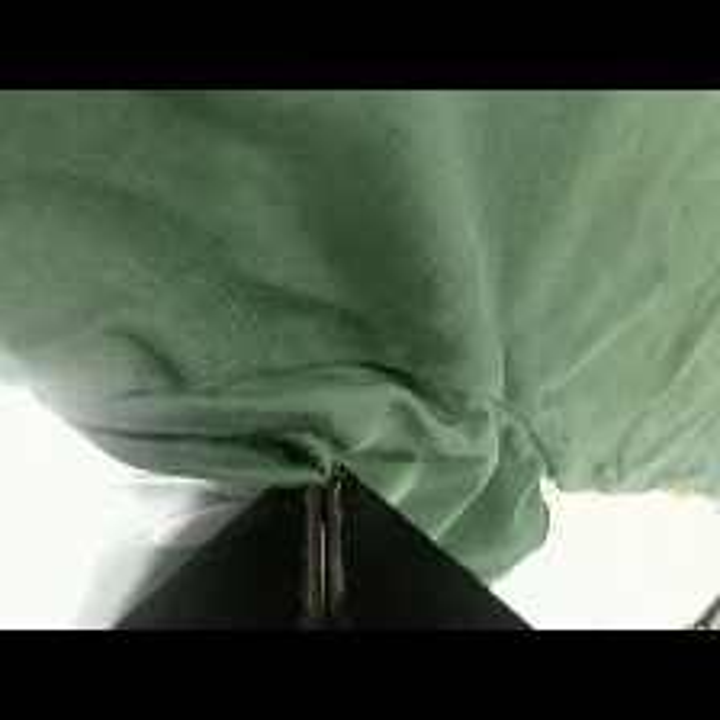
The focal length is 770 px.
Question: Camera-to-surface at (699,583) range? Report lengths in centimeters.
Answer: 62.6 centimeters.

